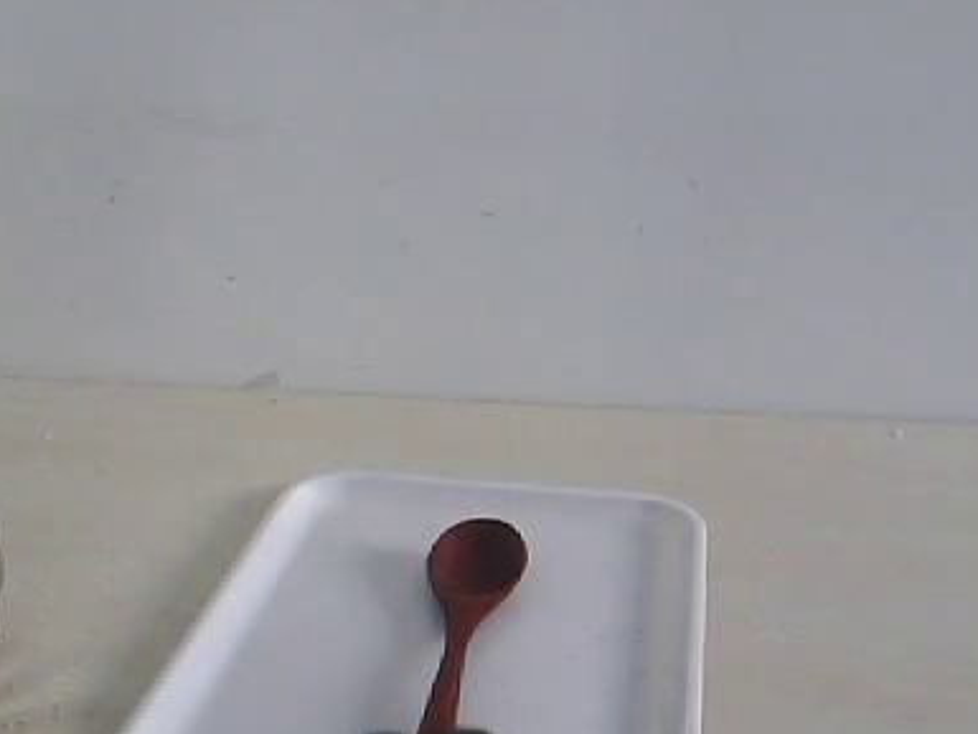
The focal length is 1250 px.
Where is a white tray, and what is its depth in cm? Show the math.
Position in the image: (313, 653)
Edge pixels: (168, 666), (699, 722)
Apparent size = √((699 - 168)² + (722 - 666)²) = 534 px
Real size ≈ 19.7 cm
Depth = focal length × real size / apparent size = 1250 × 19.7 / 534 = 46.1 cm
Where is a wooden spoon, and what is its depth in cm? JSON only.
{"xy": [481, 554], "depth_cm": 52.8}
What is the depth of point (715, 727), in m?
0.450
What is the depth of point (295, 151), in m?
0.650
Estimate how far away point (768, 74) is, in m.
0.591
